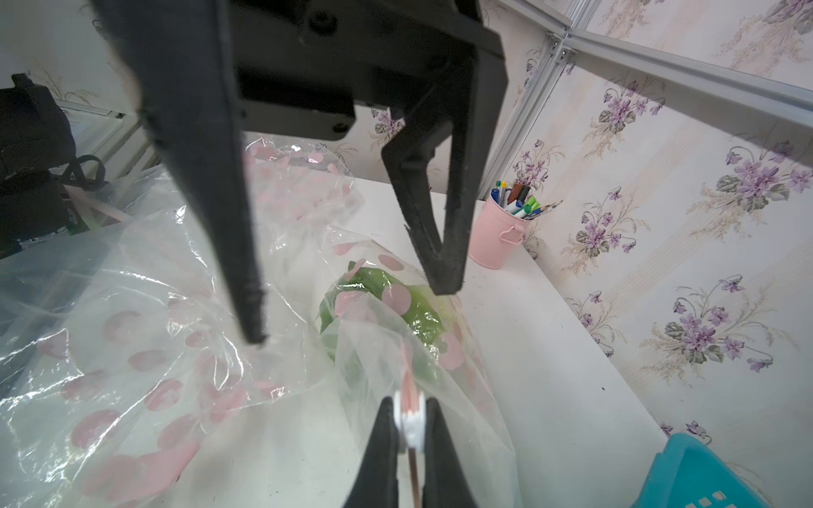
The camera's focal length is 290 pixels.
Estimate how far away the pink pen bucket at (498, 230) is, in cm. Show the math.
Actual size ~ 11.3 cm
Opposite edges: (482, 266), (508, 212)
Size in pixels = sqrt((508 - 482)**2 + (266 - 212)**2) = 60 px
Distance from the camera = focal length * actual size / size in pixels = 290 * 11.3 / 60 = 54.6 cm
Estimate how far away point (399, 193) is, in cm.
15.5
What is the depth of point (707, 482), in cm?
27.6
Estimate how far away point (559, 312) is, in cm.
54.5
